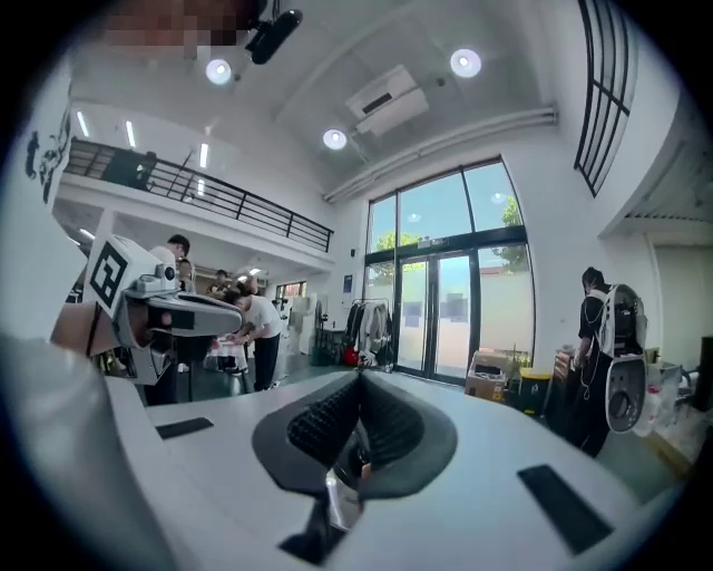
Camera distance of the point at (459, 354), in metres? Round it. It's about 3.13 metres away.
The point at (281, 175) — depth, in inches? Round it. Depth: 184 inches.
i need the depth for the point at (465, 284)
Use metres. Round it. Roughly 3.26 metres.
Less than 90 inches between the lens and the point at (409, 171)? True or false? false
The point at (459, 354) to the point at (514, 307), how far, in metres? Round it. They're about 1.45 metres apart.
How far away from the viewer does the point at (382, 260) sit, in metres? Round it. Depth: 4.80 metres.
